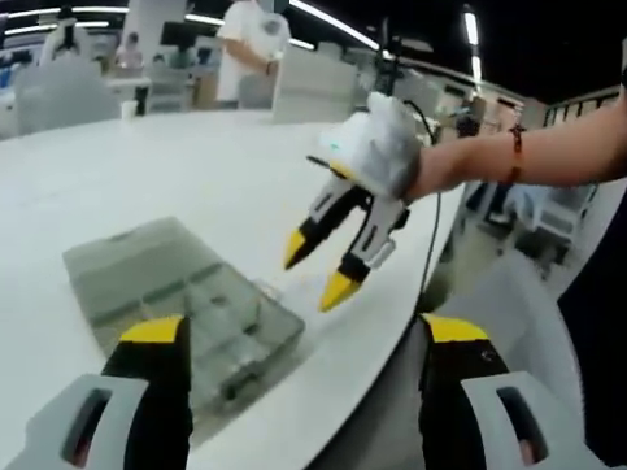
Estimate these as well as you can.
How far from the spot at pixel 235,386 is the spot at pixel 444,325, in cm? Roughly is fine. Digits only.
16

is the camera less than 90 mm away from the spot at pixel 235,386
nope

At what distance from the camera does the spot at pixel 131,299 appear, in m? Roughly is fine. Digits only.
0.22

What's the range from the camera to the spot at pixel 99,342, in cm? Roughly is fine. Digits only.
17

